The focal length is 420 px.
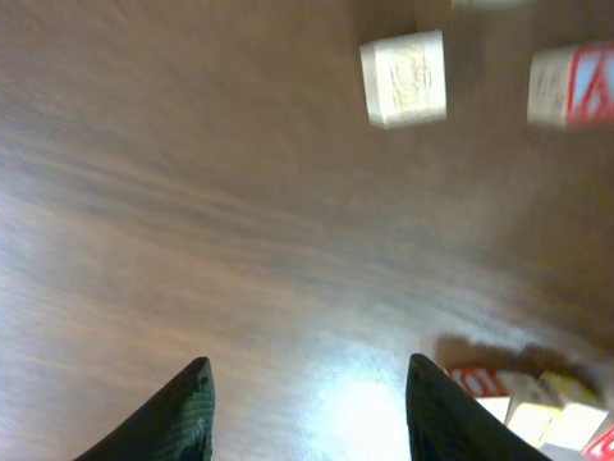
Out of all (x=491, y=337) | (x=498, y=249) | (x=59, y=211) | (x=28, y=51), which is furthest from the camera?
(x=491, y=337)

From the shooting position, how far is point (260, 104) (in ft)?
0.678

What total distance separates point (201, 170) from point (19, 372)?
164 mm

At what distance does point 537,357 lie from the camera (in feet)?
0.889

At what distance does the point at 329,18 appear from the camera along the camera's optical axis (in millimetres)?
196

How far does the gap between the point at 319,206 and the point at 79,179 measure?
0.123 m

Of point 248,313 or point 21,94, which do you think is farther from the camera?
point 248,313

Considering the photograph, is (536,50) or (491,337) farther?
(491,337)

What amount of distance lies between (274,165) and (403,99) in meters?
0.073

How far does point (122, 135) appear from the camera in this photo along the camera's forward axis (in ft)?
0.677

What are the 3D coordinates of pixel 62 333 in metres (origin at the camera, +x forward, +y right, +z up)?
(0.239, -0.140, -0.059)

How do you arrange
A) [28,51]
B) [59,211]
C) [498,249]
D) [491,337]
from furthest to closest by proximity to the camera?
[491,337]
[498,249]
[59,211]
[28,51]

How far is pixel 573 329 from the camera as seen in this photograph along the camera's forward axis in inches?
10.46

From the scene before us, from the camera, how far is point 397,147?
219mm

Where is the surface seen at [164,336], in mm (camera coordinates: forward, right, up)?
(244, -83, -62)

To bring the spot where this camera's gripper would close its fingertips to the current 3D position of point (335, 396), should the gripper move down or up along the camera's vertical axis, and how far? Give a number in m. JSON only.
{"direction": "down", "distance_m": 0.073}

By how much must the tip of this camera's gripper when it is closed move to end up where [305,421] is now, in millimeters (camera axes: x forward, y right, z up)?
(178, -2, -92)

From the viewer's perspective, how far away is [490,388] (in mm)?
256

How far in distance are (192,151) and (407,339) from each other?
169 mm

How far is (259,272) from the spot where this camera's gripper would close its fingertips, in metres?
0.144

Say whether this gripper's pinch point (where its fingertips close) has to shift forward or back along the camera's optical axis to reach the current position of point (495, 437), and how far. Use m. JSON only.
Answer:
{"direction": "back", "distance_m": 0.034}

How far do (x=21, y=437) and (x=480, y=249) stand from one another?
0.305 meters

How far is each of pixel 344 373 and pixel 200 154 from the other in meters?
0.159

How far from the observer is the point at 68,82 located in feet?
0.645

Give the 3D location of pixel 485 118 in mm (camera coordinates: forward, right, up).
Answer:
(217, 94, 59)

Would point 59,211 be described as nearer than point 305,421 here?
Yes

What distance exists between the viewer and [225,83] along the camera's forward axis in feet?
0.664
